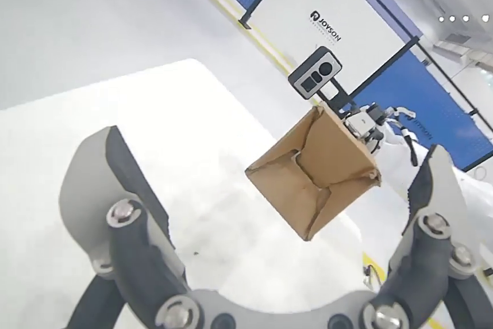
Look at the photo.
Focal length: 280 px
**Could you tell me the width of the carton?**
8.7 centimetres

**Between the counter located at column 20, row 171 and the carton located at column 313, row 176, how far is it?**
28.1 centimetres

